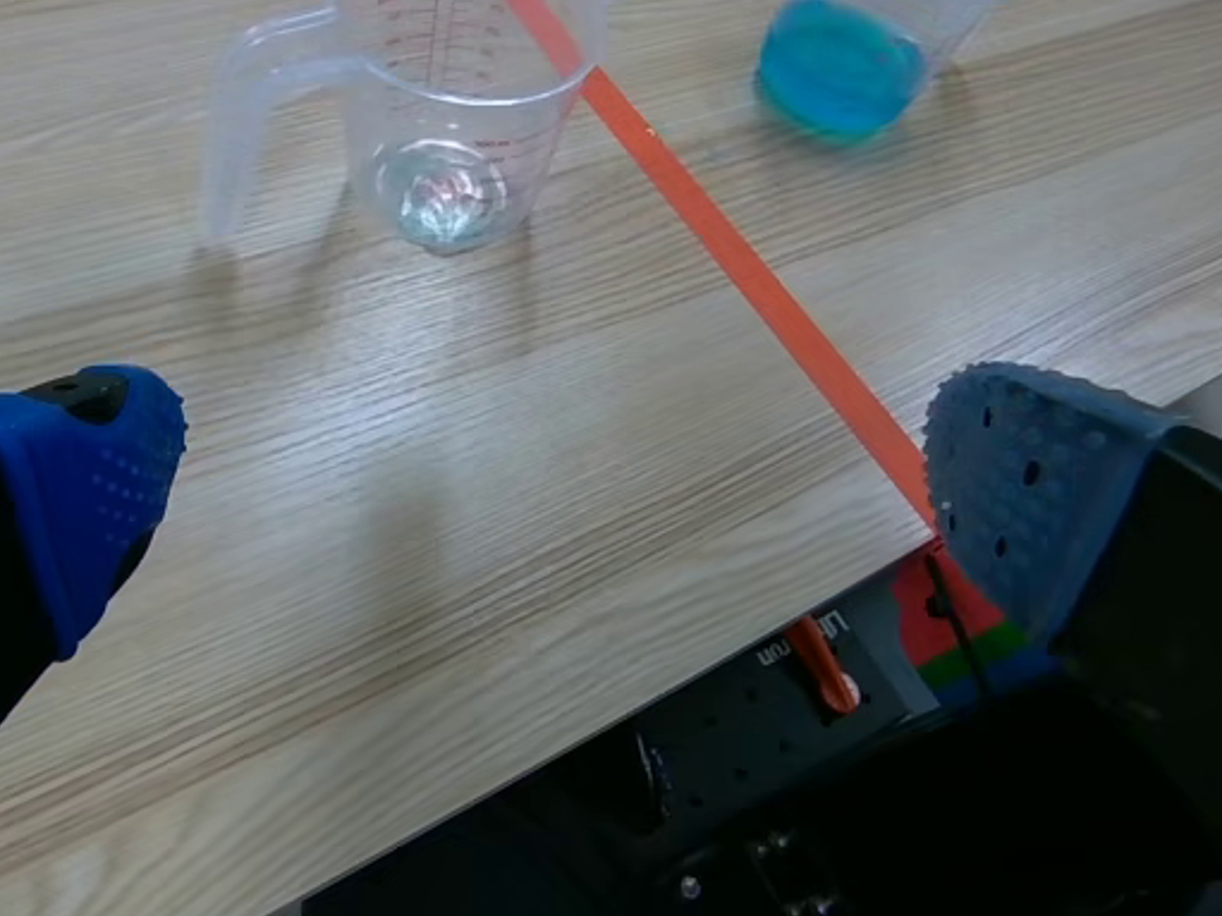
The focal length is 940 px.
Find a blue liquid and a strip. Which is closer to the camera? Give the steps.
Blue liquid: at (842, 72), depth ≈ 42.2 cm
Strip: at (799, 336), depth ≈ 37.5 cm
Compare the depths: 37.5 < 42.2
Closer: strip
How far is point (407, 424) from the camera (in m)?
0.323
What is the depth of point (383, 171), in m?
0.338
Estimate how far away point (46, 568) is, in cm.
9.1
